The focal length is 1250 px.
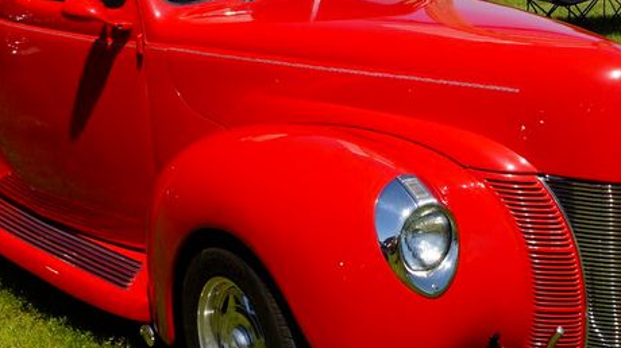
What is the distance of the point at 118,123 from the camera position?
4.62m

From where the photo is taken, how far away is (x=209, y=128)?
167 inches

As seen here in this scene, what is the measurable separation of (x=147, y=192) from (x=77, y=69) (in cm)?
57

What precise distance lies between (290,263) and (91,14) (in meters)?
1.43

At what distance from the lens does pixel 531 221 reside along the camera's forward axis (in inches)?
141

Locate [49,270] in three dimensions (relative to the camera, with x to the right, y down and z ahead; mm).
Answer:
(-989, 365, 4754)

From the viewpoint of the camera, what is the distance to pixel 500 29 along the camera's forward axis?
390 centimetres

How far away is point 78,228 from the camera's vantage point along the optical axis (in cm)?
508

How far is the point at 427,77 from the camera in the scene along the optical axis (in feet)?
12.2

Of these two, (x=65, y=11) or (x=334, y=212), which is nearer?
(x=334, y=212)

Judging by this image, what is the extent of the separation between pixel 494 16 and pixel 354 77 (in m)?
0.59

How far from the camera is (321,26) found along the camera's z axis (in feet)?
13.4

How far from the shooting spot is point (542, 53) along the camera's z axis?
361 cm

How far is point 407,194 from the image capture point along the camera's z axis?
338 centimetres

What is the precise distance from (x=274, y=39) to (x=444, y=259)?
108cm

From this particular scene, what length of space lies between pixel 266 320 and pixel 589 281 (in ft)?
3.10

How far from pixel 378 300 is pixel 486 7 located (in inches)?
58.1

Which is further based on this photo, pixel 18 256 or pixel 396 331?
pixel 18 256

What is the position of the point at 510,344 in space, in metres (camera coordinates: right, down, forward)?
(0.57, 0.48, 3.57)

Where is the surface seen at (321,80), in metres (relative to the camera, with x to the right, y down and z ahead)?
(0.04, -0.30, 3.94)
